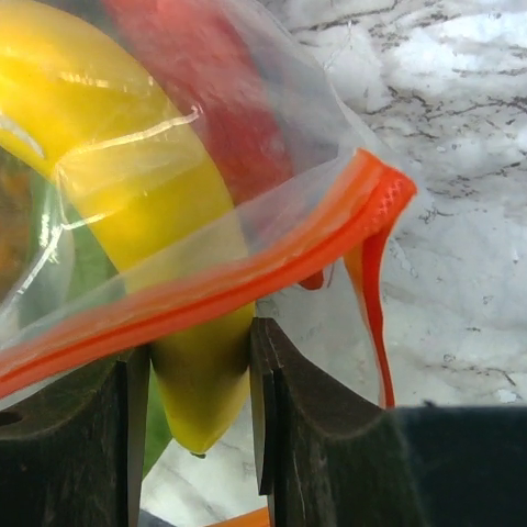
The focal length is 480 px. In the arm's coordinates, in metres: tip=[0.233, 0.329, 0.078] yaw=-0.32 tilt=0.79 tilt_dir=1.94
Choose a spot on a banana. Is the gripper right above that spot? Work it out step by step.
Banana: at (10, 60)
Going straight down, the gripper lands at: (203, 325)
Error right in the picture ≈ -0.024 m
Error up in the picture ≈ 0.074 m
Picture right, in the arm's axes = (cos(yaw), sin(yaw)) = (cos(-0.32), sin(-0.32)) = (0.949, -0.315)
Picture up, in the arm's axes = (-sin(yaw), cos(yaw)) = (0.315, 0.949)
Move = error right · picture right + error up · picture up = -0.024 · (0.949, -0.315) + 0.074 · (0.315, 0.949) = (0.001, 0.078) m
Goal = tip + move = (0.233, 0.329) + (0.001, 0.078) = (0.234, 0.407) m
Distance to move = √(0.001² + 0.078²) = 0.078 m
Lined up (within 0.02 m)? 0.078 ≥ 0.02, so no
